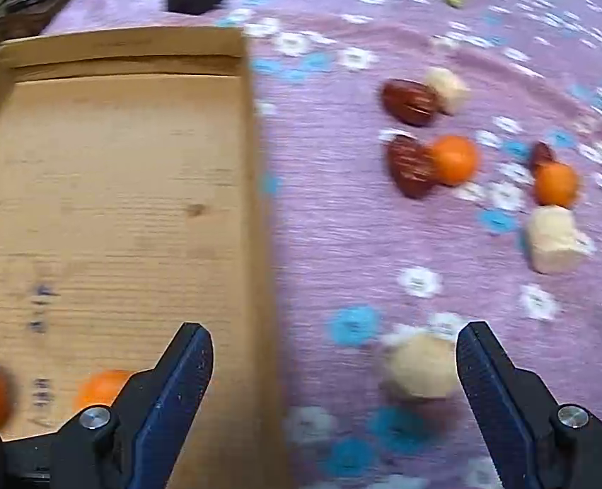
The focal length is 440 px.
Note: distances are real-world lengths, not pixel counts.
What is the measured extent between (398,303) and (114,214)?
15.8 centimetres

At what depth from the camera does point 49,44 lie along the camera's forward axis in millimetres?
263

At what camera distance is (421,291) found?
219 millimetres

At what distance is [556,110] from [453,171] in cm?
16.4

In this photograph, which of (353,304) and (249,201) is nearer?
(353,304)

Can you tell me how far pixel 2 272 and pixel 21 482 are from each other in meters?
0.168

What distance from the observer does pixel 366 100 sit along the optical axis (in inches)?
12.21

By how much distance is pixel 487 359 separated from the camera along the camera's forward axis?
95mm

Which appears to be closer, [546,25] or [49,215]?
[49,215]

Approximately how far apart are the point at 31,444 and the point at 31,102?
0.940 ft

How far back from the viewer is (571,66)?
1.289 ft

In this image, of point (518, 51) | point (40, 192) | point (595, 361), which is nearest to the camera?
point (595, 361)

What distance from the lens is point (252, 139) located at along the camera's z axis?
0.794 ft

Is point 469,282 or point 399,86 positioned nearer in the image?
point 469,282

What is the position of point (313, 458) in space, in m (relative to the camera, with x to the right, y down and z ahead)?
(0.004, 0.090, 0.168)

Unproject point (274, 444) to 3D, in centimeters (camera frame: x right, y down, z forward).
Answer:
(-1.2, 8.2, 16.6)

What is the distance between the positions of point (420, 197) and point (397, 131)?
6.6 cm

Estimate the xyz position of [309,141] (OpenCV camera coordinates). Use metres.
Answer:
(0.005, -0.067, 0.279)

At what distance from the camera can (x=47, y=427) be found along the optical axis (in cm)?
15.5

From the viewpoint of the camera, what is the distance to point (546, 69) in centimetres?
37.5

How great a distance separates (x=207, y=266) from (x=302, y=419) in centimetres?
8.7

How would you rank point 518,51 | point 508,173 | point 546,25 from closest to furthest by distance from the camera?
1. point 508,173
2. point 518,51
3. point 546,25

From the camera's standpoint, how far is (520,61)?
14.88 inches
